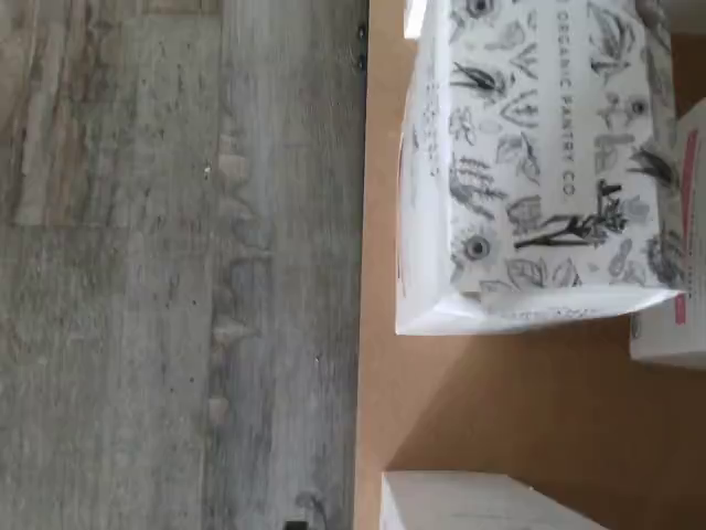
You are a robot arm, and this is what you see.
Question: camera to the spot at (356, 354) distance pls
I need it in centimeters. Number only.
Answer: 42.3

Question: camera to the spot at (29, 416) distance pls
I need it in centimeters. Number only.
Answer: 40.7

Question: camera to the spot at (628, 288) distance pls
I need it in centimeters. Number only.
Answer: 17.4

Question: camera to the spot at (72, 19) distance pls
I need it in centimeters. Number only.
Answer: 44.8

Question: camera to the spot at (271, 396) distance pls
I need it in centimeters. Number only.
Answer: 41.6

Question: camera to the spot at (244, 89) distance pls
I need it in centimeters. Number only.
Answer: 44.6

